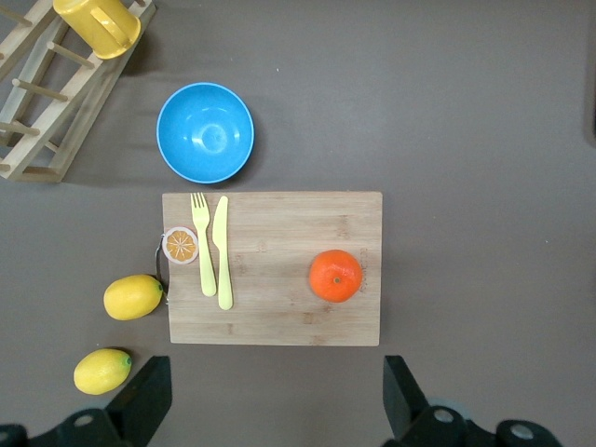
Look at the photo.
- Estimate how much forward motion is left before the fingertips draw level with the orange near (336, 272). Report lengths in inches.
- roughly 12.7 in
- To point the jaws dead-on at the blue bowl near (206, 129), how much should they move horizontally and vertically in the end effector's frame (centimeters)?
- 12.8 cm left; 17.2 cm up
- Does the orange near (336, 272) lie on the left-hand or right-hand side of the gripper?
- right
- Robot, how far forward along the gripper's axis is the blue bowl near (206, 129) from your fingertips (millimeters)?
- roughly 376 mm
